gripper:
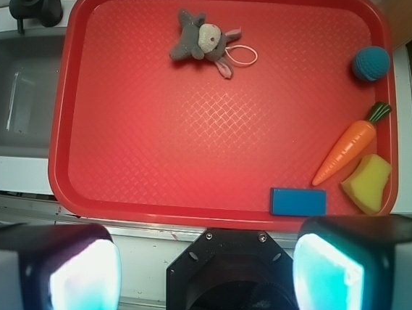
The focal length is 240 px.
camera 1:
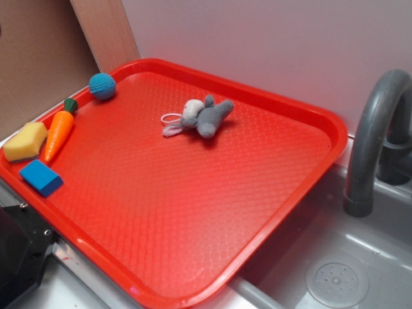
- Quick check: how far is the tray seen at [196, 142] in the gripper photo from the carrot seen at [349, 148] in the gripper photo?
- Straight line: 16.5 centimeters.
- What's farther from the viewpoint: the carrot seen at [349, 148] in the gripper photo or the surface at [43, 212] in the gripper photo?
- The surface at [43, 212] in the gripper photo sits farther back.
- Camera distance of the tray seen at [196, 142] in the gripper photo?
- I'd say 27.8 centimeters.
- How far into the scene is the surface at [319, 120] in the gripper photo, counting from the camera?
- It's about 27.3 centimeters away.
